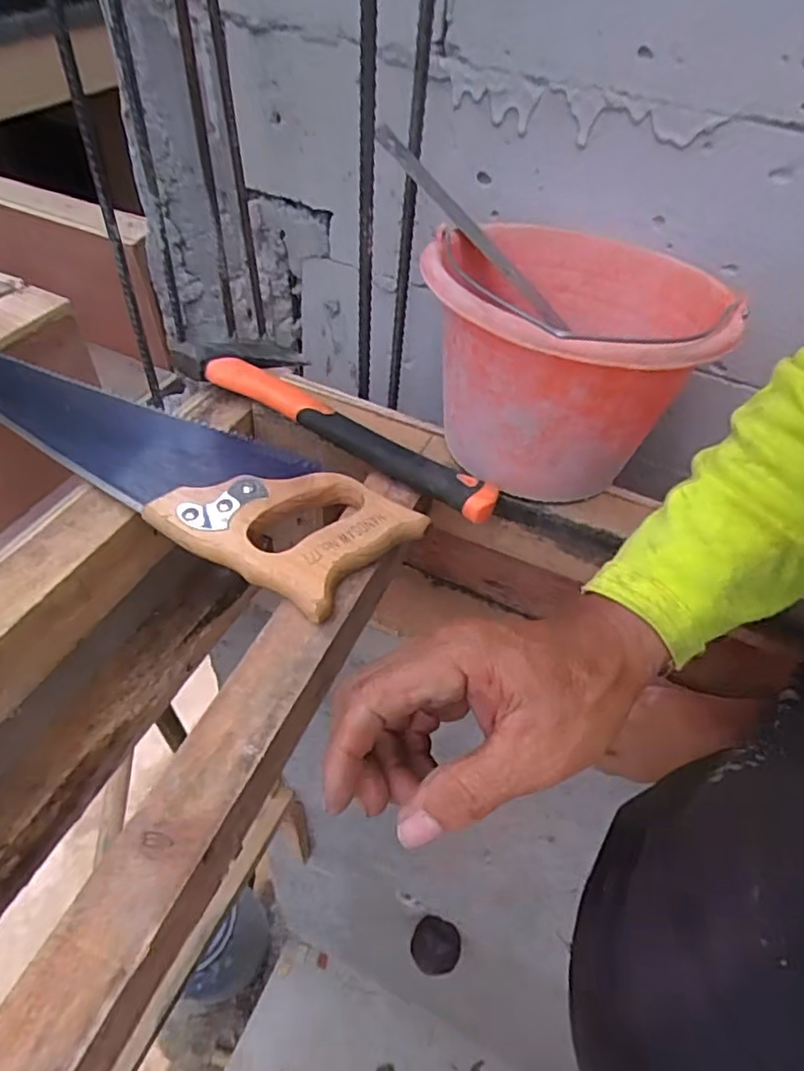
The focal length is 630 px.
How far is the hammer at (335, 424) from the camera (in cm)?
57.5
